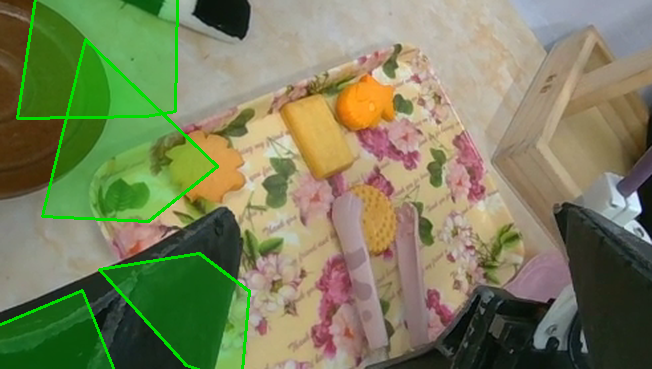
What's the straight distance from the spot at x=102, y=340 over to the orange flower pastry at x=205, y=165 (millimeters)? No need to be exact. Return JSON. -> {"estimate_mm": 261}
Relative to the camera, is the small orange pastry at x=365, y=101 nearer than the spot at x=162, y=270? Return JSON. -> {"estimate": false}
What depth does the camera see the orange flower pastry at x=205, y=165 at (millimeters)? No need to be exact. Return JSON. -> {"estimate_mm": 342}
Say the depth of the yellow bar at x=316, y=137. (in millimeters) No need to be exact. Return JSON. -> {"estimate_mm": 392}
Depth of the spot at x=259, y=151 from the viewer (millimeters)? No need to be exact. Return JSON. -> {"estimate_mm": 378}
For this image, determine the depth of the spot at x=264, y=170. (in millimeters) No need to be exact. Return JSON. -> {"estimate_mm": 375}
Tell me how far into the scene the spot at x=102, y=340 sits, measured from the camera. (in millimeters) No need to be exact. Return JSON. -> {"estimate_mm": 85}
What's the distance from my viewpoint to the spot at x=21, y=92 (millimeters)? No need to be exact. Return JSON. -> {"estimate_mm": 304}
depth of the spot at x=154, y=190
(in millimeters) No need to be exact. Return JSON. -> {"estimate_mm": 333}
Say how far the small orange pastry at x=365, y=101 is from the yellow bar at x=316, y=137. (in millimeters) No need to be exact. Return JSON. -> {"estimate_mm": 52}
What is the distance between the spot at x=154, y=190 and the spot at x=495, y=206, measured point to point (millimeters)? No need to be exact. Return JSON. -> {"estimate_mm": 288}
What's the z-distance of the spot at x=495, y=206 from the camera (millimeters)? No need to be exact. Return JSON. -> {"estimate_mm": 489}
